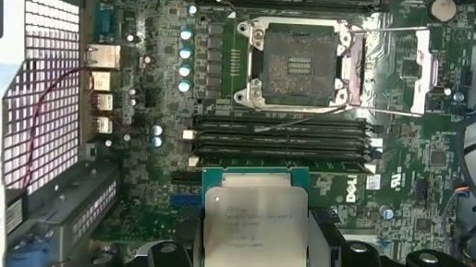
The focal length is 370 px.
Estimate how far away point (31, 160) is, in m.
0.190
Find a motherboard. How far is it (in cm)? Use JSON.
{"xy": [147, 71], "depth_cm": 29.7}
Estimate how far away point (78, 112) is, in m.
0.261
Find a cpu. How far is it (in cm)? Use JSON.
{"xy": [255, 228], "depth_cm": 14.6}
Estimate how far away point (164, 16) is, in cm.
29.4
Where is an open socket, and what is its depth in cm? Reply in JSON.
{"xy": [299, 62], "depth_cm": 29.6}
